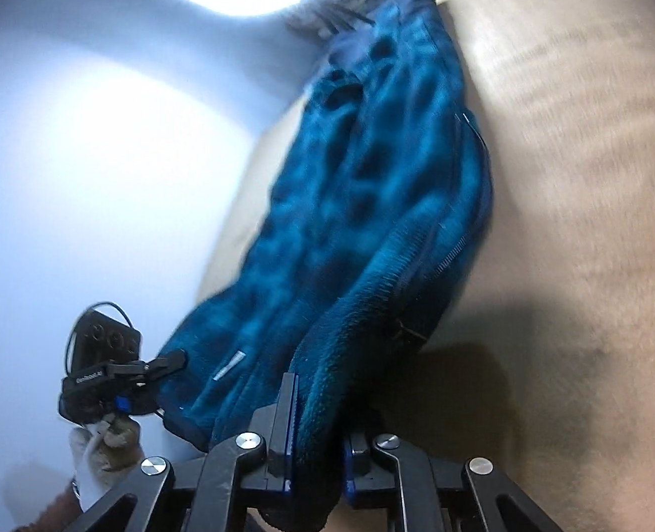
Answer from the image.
How far apart are the point at (170, 388) and the point at (559, 307) in real space, point to point? A rough figure will do. Answer: 31 cm
What distance separates the point at (170, 388) from the camera? A rough figure will do. Answer: 25 cm
How far into the scene is the point at (506, 80), counting from the camera? A rough figure will do. Answer: 17 cm
In terms of distance from the camera, does the point at (559, 307) exceed the point at (456, 153)? Answer yes or no. Answer: No
